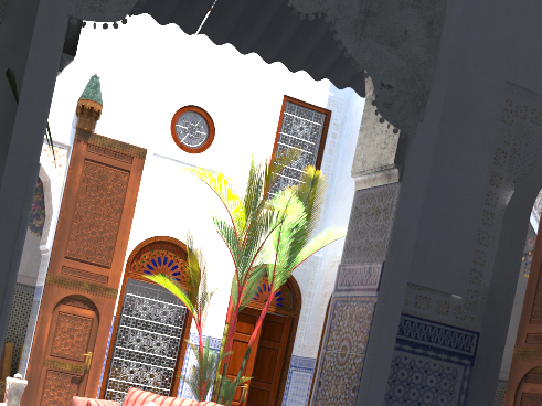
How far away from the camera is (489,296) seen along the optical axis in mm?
3462

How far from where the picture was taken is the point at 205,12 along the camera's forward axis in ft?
12.4

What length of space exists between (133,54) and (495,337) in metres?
5.15

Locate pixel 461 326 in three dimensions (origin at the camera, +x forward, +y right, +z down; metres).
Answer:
(3.42, 0.68, 0.43)

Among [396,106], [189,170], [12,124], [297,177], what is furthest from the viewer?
[297,177]

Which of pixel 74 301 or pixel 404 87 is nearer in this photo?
pixel 404 87

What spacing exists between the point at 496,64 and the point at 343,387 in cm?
132

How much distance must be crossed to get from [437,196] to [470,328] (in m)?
0.48

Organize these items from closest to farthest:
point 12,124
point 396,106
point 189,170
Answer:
point 12,124 < point 396,106 < point 189,170

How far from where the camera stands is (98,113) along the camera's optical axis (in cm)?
763

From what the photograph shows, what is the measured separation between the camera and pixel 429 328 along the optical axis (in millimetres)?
3357

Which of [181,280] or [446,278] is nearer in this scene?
[446,278]

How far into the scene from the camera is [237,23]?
3.85m

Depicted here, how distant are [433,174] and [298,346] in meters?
5.05

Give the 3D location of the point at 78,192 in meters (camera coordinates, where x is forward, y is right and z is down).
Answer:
(7.51, -1.48, -0.07)

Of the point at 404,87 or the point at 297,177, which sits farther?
the point at 297,177

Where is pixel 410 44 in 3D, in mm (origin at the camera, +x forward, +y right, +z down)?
(3067, 419, -467)

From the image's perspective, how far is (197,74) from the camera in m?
8.10

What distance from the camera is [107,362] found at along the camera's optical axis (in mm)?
7538

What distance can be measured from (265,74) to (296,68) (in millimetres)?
4379

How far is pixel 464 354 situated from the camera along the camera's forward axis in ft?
11.2

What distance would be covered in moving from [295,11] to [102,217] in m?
4.91

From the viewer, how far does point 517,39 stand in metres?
3.60
